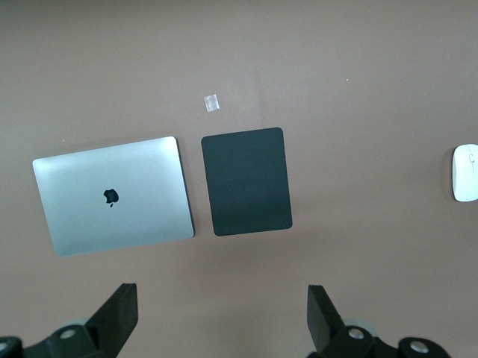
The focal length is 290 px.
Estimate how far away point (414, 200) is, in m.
0.58
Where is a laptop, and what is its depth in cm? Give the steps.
Position in the image: (116, 197)
Edges: (44, 210), (185, 186)
Apparent size = √((185 - 44)² + (210 - 186)²) = 143 px
Real size ≈ 30.7 cm
Distance = focal length · real size / apparent size = 290 · 30.7 / 143 = 62.3 cm
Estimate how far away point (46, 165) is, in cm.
59.2
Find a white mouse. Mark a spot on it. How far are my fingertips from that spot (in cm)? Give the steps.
Where the fingertips would meet: pixel (223, 291), depth ≈ 16.4 cm
White mouse: pixel (465, 156), depth ≈ 55.9 cm
Forward = object depth - fingertip depth = 55.9 - 16.4 = 39.5 cm
Right of the fingertips ≈ 44.8 cm
Down from the fingertips ≈ -11.3 cm
Distance = √(forward² + right² + down²) = √(39.5² + 44.8² + (-11.3)²) = 60.8 cm
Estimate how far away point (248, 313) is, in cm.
63.0
